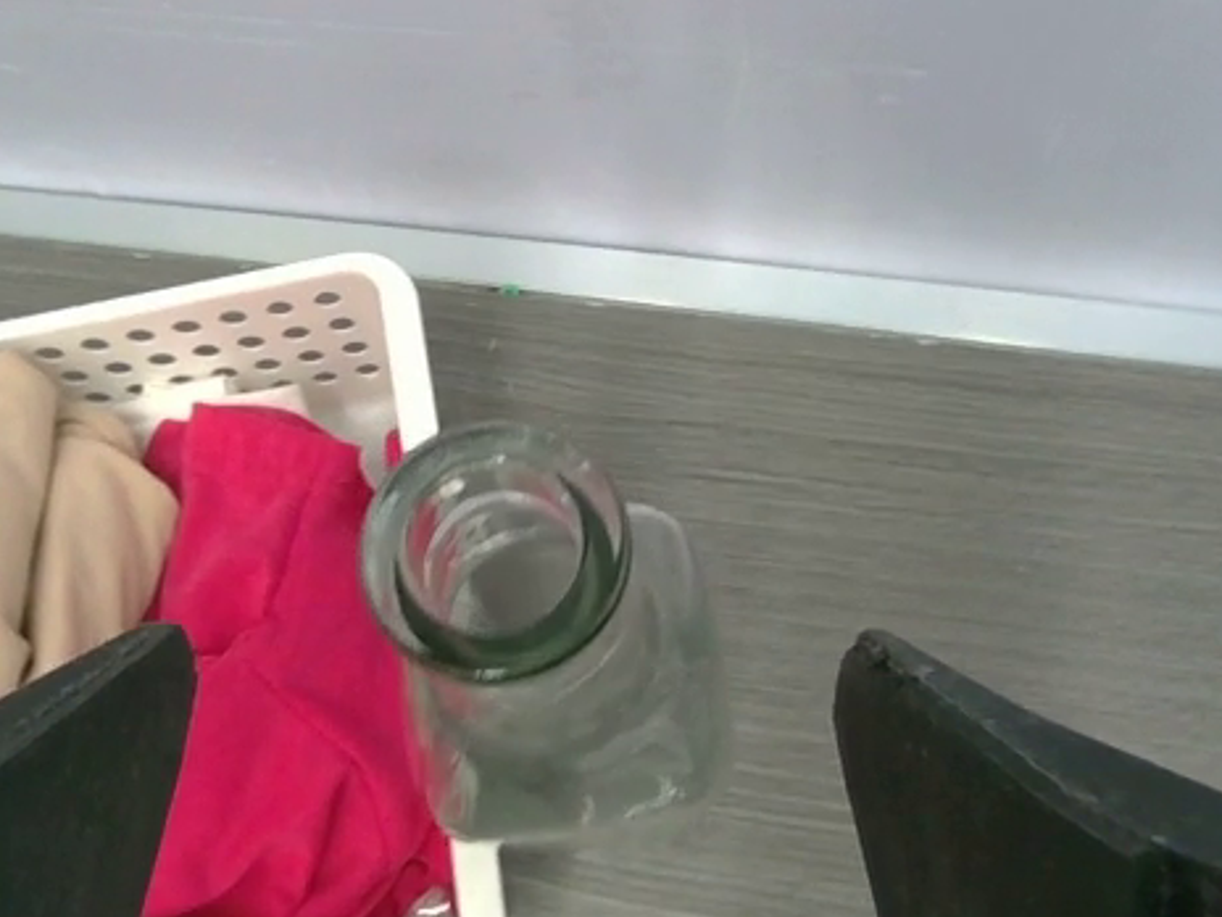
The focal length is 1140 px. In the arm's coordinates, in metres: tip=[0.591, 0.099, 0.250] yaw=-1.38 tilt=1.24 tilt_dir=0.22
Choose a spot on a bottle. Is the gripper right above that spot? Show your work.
Bottle: at (528, 578)
Going straight down, the gripper lands at: (503, 650)
Error right in the picture: about 0.005 m
Error up in the picture: about 0.001 m
Picture right, in the arm's axes = (cos(yaw), sin(yaw)) = (cos(-1.38), sin(-1.38)) = (0.190, -0.982)
Picture up, in the arm's axes = (-sin(yaw), cos(yaw)) = (0.982, 0.190)
Move = error right * picture right + error up * picture up = 0.005 * (0.190, -0.982) + 0.001 * (0.982, 0.190) = (0.002, -0.005) m
Target = tip + move = (0.591, 0.099) + (0.002, -0.005) = (0.593, 0.094) m
Length of the move = sqrt(0.002^2 + (-0.005)^2) = 0.005 m
Lined up (within 0.02 m)? 0.005 < 0.02, so yes
